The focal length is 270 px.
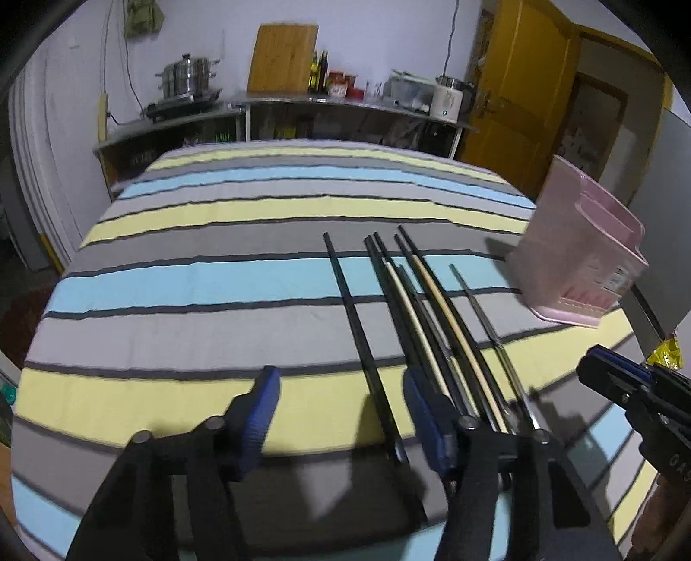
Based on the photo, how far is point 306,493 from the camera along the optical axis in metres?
0.10

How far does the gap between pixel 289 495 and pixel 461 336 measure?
0.495 feet

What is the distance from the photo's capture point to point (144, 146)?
0.83 metres

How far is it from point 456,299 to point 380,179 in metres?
0.22

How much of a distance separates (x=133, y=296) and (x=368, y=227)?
22.2 centimetres

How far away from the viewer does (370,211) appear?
10.74 inches

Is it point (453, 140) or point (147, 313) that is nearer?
point (147, 313)

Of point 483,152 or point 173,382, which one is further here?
point 483,152

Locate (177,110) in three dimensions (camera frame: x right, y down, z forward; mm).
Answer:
(-676, -786, 715)

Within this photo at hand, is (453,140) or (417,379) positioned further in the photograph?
(453,140)

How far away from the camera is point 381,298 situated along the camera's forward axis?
0.635ft

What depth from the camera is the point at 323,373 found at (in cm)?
15.0

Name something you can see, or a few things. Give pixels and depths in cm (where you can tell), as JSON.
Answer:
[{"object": "grey fridge", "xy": [665, 194]}, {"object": "wooden cutting board", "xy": [283, 56]}, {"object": "steamer pot", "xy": [186, 78]}, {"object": "striped tablecloth", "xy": [194, 281], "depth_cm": 18.1}, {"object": "yellow door", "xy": [523, 95]}]

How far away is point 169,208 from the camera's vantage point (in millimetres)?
243

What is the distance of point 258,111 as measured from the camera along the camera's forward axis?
1009 millimetres

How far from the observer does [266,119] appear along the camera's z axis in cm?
107.5

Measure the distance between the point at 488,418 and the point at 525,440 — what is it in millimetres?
88

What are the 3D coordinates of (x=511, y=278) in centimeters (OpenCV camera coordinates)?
(17.8, -2.4, 23.7)
